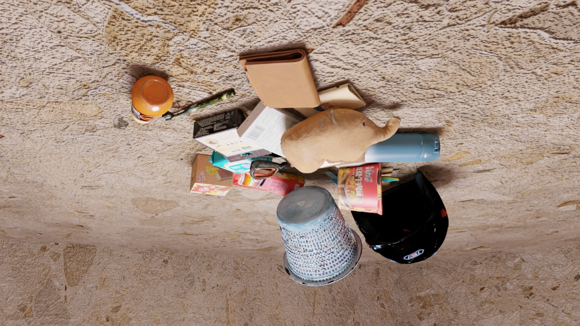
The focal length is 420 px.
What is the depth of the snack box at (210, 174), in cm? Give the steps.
Opposite edges: (191, 174), (233, 174)
True span ≈ 10.8 cm
Apparent span = 233 - 191 = 42 px
Distance from the camera = focal length × true span / apparent span = 420 × 10.8 / 42 = 108.0 cm
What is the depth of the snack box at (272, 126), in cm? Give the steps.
Opposite edges: (237, 130), (282, 150)
True span ≈ 9.6 cm
Apparent span = √((282 - 237)² + (150 - 130)²) = 49 px
Distance from the camera = focal length × true span / apparent span = 420 × 9.6 / 49 = 82.3 cm
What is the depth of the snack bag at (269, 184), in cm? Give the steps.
Opposite edges: (233, 177), (303, 185)
True span ≈ 19.7 cm
Apparent span = √((303 - 233)² + (185 - 177)²) = 70 px
Distance from the camera = focal length × true span / apparent span = 420 × 19.7 / 70 = 118.2 cm
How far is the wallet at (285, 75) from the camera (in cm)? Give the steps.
Opposite edges: (240, 57), (319, 104)
True span ≈ 15.0 cm
Apparent span = √((319 - 240)² + (104 - 57)²) = 92 px
Distance from the camera = focal length × true span / apparent span = 420 × 15.0 / 92 = 68.5 cm
